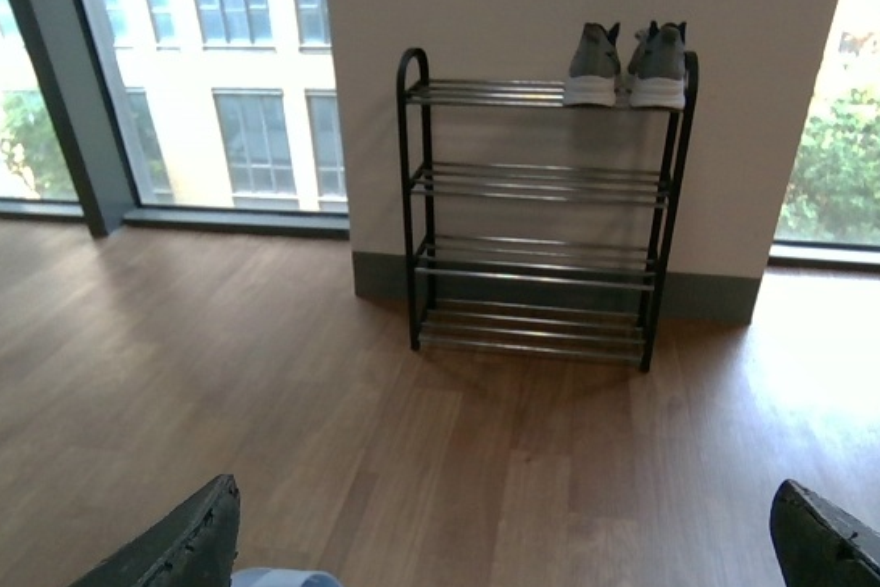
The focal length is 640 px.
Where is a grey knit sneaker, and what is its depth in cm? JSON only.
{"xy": [593, 74], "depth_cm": 103.3}
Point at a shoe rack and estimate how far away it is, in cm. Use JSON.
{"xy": [558, 329], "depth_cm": 131.0}
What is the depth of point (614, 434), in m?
1.012
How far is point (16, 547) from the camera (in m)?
0.834
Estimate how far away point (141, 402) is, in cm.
108.8
